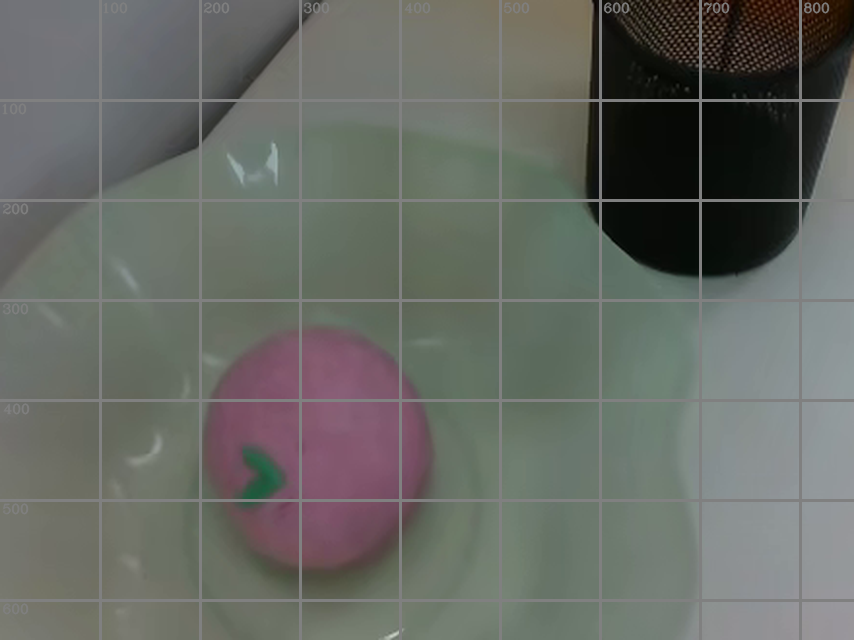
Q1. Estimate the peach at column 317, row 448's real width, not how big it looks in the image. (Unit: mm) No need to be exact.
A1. 62 mm

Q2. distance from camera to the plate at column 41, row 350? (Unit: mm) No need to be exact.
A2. 358 mm

